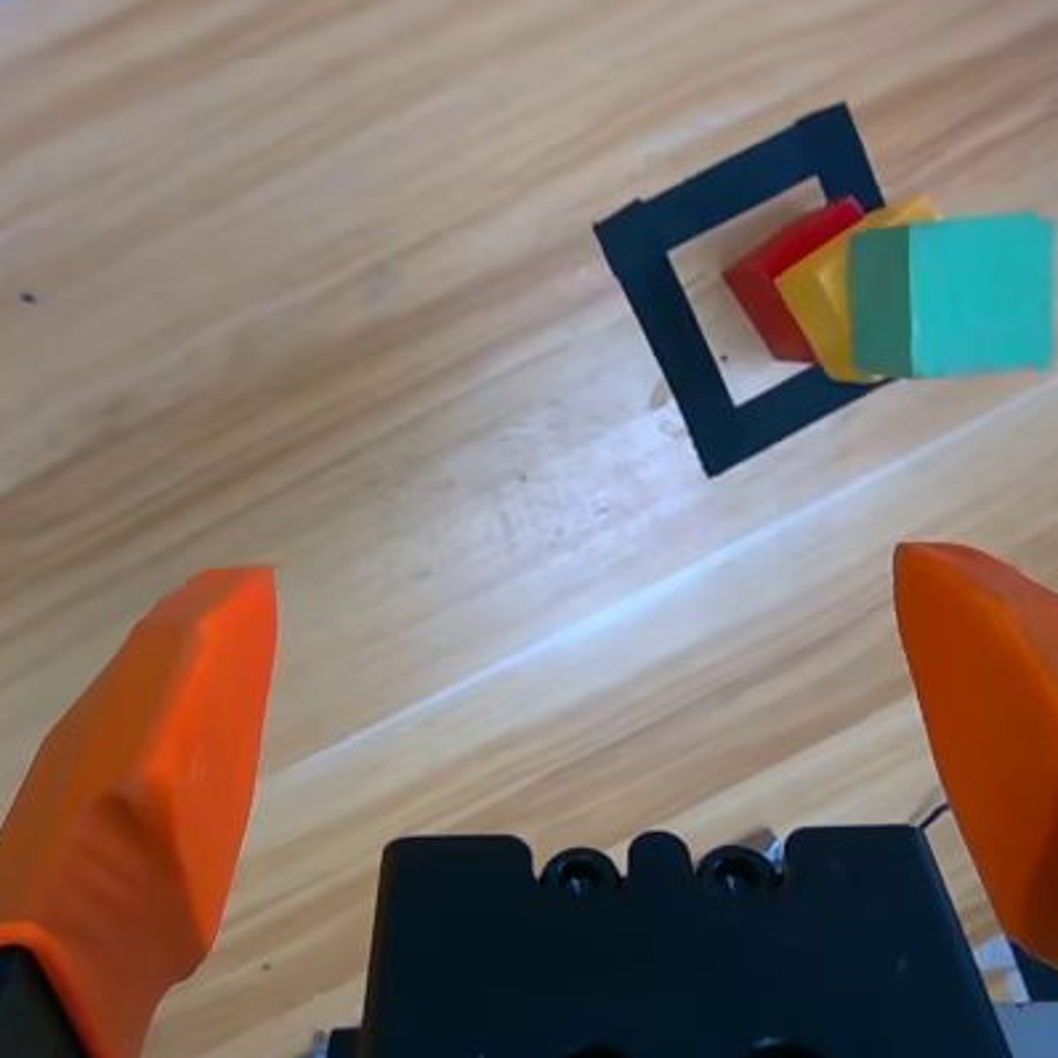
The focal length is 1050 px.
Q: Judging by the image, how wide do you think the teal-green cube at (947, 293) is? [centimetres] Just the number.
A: 5.3
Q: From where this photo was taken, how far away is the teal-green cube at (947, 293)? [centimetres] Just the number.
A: 27.2
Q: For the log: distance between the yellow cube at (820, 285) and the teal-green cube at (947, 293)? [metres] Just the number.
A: 0.045
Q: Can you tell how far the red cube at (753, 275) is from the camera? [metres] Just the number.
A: 0.354
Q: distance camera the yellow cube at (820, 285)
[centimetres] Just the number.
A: 30.9
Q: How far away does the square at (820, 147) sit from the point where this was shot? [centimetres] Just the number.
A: 37.9
